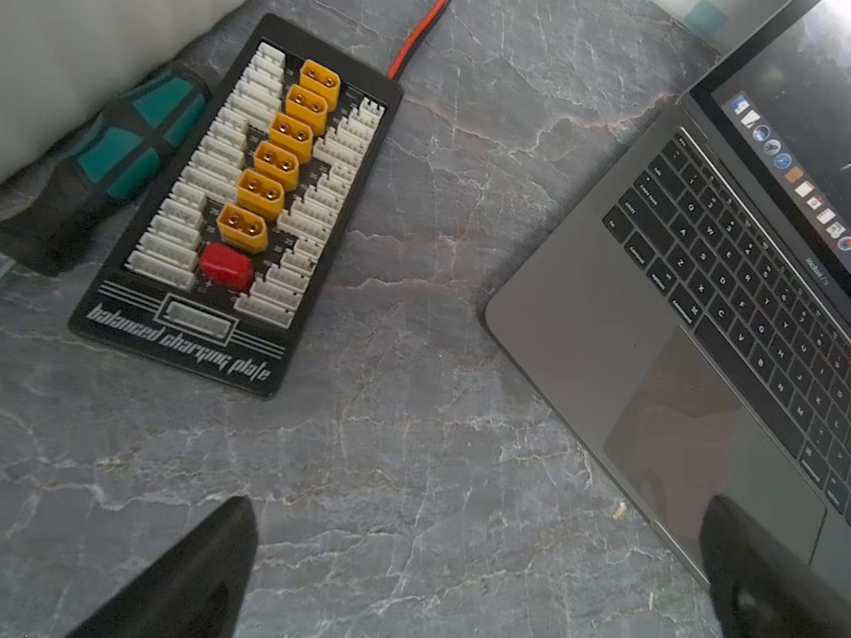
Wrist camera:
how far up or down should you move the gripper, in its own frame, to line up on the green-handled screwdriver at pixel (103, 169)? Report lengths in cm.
up by 4.7 centimetres
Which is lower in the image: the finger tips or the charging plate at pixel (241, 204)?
the finger tips
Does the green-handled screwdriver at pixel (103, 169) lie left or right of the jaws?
left
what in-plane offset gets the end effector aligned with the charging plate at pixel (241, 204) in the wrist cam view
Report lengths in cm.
left by 8.8 centimetres / up by 3.2 centimetres
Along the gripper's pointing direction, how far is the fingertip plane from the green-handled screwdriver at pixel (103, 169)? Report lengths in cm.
approx. 8.9 centimetres
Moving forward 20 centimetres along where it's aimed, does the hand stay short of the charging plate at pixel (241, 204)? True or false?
false
